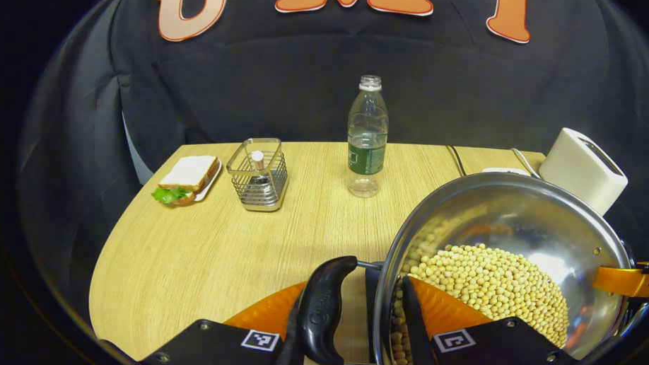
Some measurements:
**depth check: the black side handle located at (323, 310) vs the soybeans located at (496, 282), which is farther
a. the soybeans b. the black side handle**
a. the soybeans

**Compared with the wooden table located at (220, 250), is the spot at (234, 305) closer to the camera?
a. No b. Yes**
b. Yes

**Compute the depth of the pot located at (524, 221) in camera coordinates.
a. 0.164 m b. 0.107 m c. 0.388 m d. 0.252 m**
a. 0.164 m

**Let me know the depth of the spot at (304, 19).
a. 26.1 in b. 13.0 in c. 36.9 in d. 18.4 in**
b. 13.0 in

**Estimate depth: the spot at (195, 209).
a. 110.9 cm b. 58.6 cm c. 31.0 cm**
c. 31.0 cm

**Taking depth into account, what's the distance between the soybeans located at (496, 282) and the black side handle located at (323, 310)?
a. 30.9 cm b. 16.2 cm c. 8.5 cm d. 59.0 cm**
b. 16.2 cm

